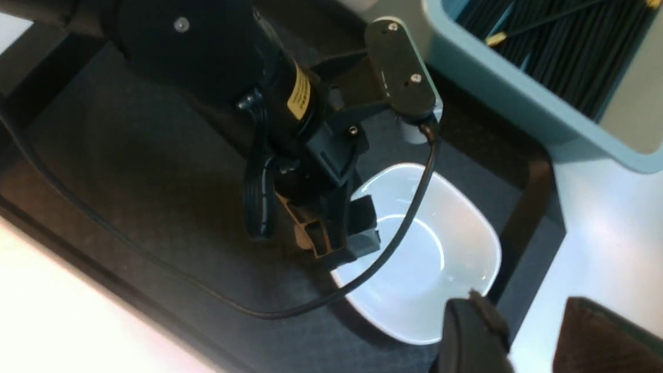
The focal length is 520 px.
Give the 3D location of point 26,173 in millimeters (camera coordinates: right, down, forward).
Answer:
(-229, -10, 395)

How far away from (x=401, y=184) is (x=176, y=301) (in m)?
0.197

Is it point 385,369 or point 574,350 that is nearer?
point 574,350

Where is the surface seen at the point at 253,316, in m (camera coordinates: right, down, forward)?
(-0.059, 0.098, 0.395)

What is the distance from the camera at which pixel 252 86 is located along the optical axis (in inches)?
10.13

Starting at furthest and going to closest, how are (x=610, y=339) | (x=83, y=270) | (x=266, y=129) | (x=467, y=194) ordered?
(x=467, y=194) > (x=83, y=270) > (x=266, y=129) > (x=610, y=339)

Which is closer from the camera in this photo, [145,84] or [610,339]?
[610,339]

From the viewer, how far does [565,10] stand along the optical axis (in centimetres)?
52.0

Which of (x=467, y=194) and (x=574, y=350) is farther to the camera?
(x=467, y=194)

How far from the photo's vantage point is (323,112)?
0.985 feet

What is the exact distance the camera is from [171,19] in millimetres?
220

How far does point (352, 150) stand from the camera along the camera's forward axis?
1.077ft

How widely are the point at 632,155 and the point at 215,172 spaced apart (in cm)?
32.1

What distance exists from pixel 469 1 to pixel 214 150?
286 millimetres

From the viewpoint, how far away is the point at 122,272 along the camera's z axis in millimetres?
388

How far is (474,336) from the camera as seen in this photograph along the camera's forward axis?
3.64 inches

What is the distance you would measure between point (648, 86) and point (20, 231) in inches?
21.03

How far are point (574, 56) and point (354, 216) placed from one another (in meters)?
0.306

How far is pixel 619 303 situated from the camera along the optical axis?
0.470m

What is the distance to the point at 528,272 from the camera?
426 mm

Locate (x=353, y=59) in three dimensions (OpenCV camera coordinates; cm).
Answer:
(1.3, -7.7, 32.0)

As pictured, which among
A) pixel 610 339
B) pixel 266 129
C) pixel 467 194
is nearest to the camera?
pixel 610 339

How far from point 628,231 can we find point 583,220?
0.046 metres
